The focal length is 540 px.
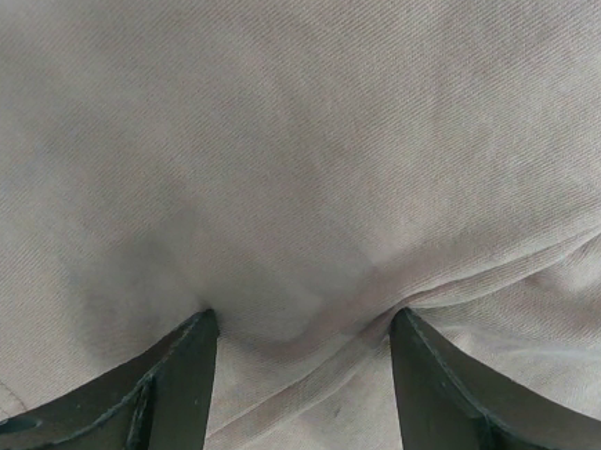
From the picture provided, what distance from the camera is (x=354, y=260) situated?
0.138 metres

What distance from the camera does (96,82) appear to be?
0.125 metres

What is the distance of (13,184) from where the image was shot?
0.136 meters

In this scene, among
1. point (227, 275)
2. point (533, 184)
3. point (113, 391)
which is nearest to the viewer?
point (113, 391)

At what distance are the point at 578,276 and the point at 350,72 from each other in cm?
7.5

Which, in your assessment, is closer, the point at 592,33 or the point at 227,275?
the point at 592,33

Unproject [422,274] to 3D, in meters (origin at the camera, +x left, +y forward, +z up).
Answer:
(-0.031, 0.137, -0.013)

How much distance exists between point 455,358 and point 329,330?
4.9 centimetres

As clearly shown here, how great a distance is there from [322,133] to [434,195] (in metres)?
0.030

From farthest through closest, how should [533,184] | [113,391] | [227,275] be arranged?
1. [227,275]
2. [533,184]
3. [113,391]

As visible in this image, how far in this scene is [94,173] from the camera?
134 mm

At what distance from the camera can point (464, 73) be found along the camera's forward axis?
4.42 inches

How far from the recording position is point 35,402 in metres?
0.165

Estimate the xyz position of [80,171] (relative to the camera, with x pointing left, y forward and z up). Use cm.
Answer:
(5.4, 13.4, 1.3)

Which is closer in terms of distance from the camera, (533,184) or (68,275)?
(533,184)

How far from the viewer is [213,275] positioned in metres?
0.144

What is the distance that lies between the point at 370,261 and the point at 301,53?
0.174 feet

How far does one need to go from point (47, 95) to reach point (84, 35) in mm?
17

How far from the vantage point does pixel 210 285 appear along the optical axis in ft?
0.478

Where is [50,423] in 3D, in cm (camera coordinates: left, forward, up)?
(3.4, 7.3, -2.7)

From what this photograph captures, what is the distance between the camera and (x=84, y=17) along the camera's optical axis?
11.9cm

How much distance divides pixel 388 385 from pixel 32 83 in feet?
0.402

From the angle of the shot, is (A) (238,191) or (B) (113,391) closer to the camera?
(B) (113,391)
